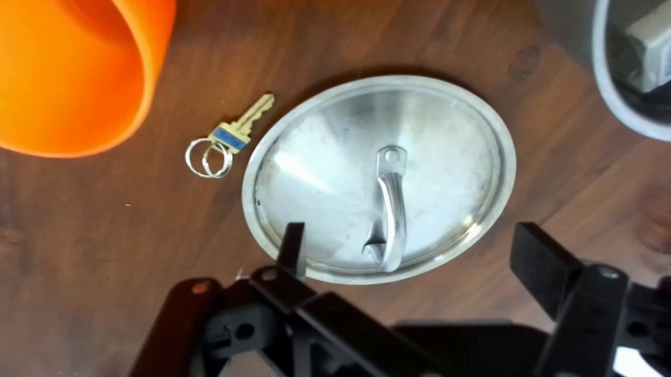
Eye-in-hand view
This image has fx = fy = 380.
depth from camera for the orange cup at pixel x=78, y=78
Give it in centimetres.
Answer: That's 16.4 centimetres.
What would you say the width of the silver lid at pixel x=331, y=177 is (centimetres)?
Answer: Somewhere near 18.7 centimetres.
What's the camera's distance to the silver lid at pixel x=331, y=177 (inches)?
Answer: Its depth is about 10.3 inches.
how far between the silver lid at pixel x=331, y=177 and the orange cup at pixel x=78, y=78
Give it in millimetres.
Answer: I'd say 148 millimetres.
